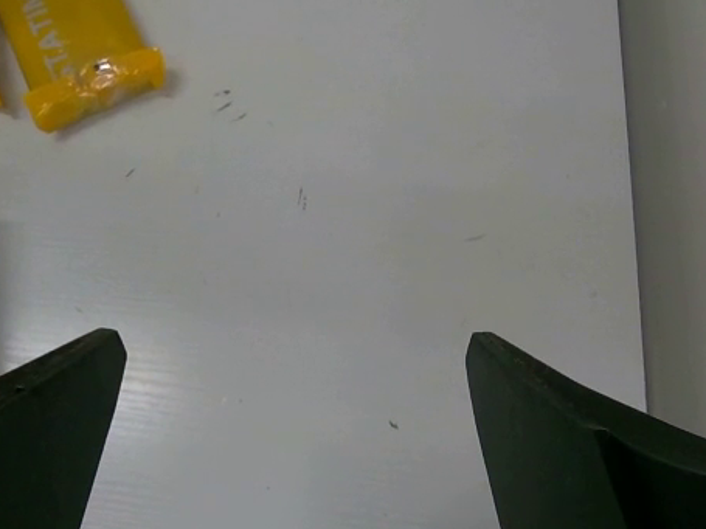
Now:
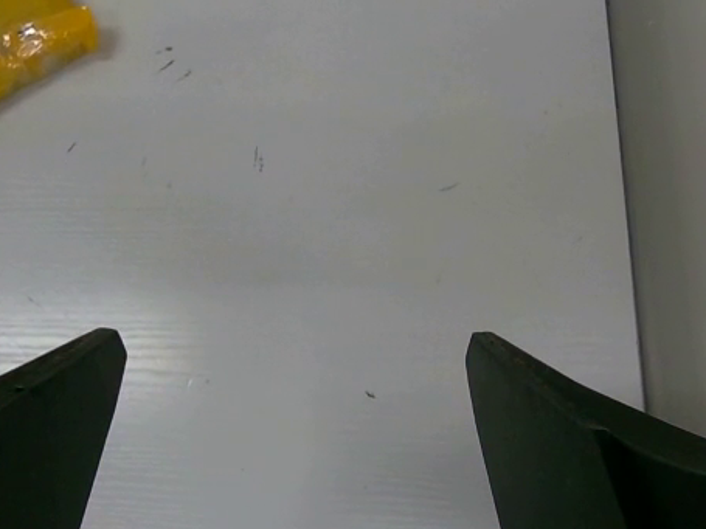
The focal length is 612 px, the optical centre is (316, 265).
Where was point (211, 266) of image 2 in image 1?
[251, 293]
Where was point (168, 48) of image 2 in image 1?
[226, 92]
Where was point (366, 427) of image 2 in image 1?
[386, 456]
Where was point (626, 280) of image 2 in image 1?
[635, 337]
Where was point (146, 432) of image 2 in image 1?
[177, 444]
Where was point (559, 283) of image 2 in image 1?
[573, 334]
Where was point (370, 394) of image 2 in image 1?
[393, 424]
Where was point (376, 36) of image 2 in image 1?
[416, 97]
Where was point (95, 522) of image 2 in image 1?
[121, 527]
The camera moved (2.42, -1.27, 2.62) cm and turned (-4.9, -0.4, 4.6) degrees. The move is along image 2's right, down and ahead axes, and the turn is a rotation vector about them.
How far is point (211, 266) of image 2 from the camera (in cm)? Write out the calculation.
Same point in image 1: (251, 293)
Lens distortion: small
With the camera's turn undone = (251, 293) rotated by (4.9, 0.4, -4.6) degrees = (256, 246)
Shift in x = 256 - 211 = 45 px
Pixels from centre = 256 - 316 = -60 px
Depth = (focal length · move right - pixels from centre · move ahead) / shift = (612 · 2.42 - (-60) · 2.62) / 45 = (1481.04 - (-157.2)) / 45 = 1638.24 / 45 = 36.4 cm
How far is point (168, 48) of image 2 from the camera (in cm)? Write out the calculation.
Same point in image 1: (226, 92)
Lens distortion: small
With the camera's turn undone = (226, 92) rotated by (4.9, 0.4, -4.6) degrees = (212, 42)
Shift in x = 212 - 168 = 44 px
Pixels from centre = 212 - 316 = -104 px
Depth = (focal length · move right - pixels from centre · move ahead) / shift = (612 · 2.42 - (-104) · 2.62) / 44 = (1481.04 - (-272.48)) / 44 = 1753.52 / 44 = 39.9 cm
